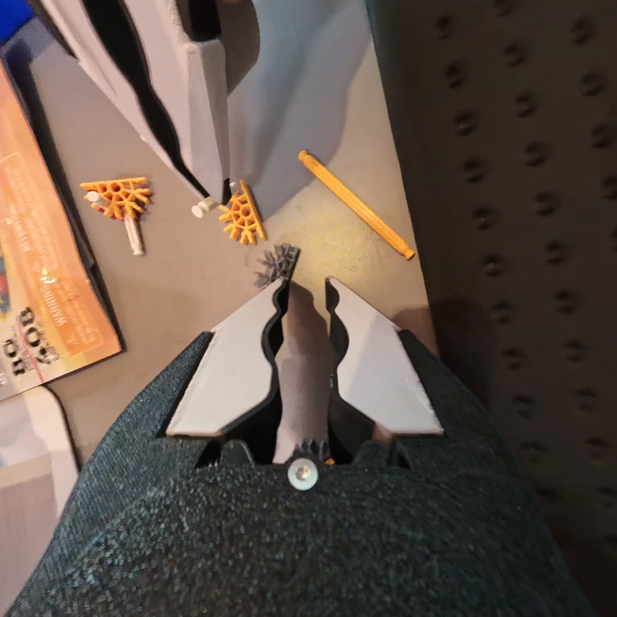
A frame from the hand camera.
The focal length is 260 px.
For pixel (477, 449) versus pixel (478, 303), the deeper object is pixel (478, 303).
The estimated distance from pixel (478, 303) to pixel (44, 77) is thirteen inches.
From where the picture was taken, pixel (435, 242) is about five inches away.
